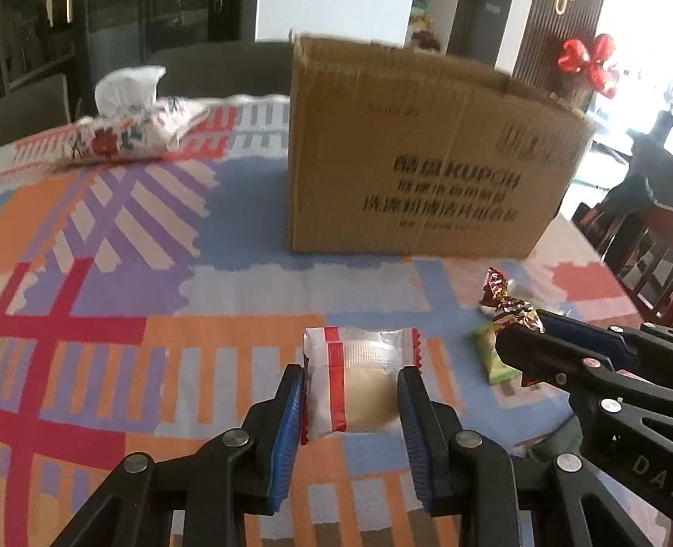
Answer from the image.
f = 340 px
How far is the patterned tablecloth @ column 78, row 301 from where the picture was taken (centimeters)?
21.4 cm

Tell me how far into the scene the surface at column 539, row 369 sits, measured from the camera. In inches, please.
4.5 in

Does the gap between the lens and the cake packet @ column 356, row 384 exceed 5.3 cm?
yes

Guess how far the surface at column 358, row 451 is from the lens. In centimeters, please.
16.6 cm

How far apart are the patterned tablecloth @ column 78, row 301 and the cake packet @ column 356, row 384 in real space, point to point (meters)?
0.236 m

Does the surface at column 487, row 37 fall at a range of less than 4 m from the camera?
yes

